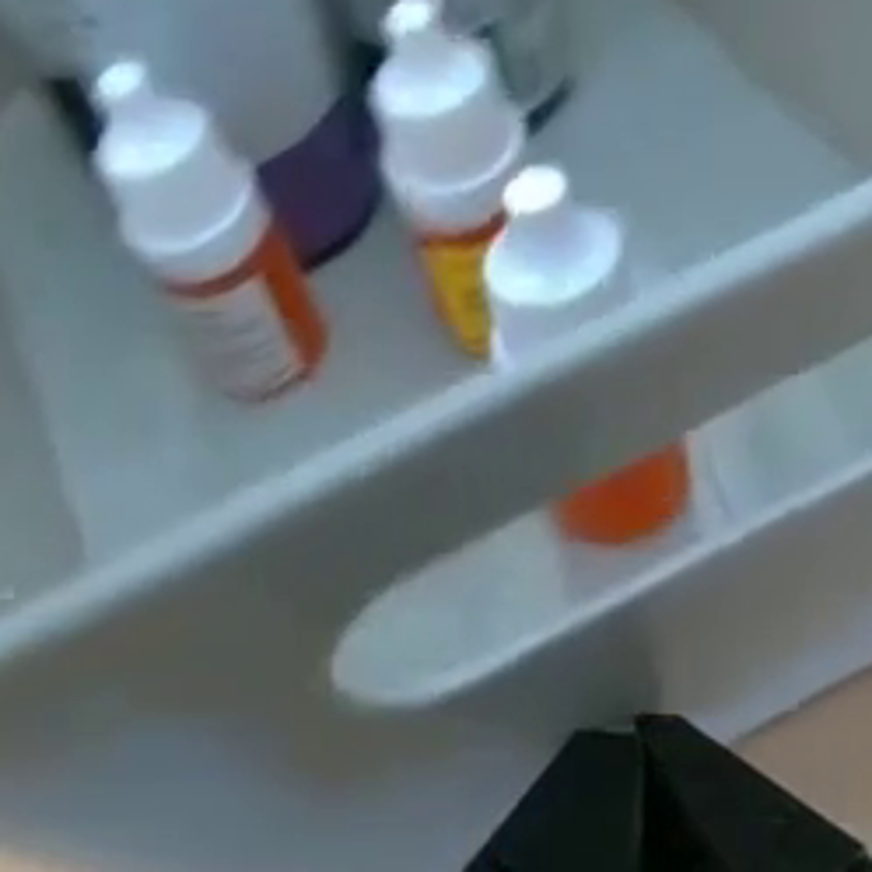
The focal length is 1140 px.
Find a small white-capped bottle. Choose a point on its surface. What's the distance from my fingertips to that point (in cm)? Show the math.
Where the fingertips would meet: pixel (634, 756), depth ≈ 10.9 cm
Small white-capped bottle: pixel (204, 236), depth ≈ 14.5 cm
Ahead = object depth - fingertip depth = 14.5 - 10.9 = 3.6 cm
Right of the fingertips ≈ -5.2 cm
Down from the fingertips ≈ -6.0 cm
Distance = sqrt(ahead^2 + right^2 + down^2) = sqrt(3.6^2 + (-5.2)^2 + (-6.0)^2) = 8.7 cm
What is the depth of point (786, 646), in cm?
11.5
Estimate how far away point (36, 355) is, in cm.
18.3
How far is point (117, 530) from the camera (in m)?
0.164
